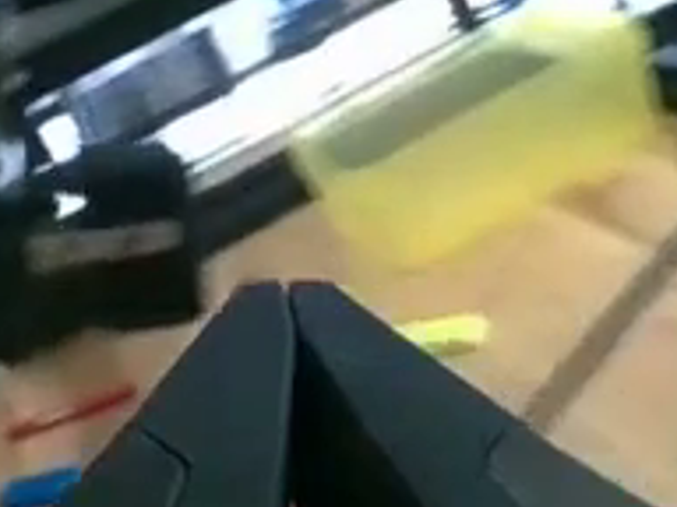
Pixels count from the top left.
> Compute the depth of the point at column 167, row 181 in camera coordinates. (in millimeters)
Roughly 377 mm.
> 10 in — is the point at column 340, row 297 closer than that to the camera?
yes
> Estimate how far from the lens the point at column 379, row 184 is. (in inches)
Depth: 23.5 in.
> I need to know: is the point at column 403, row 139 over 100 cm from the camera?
no
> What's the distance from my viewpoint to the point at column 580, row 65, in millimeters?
Roughly 621 mm.
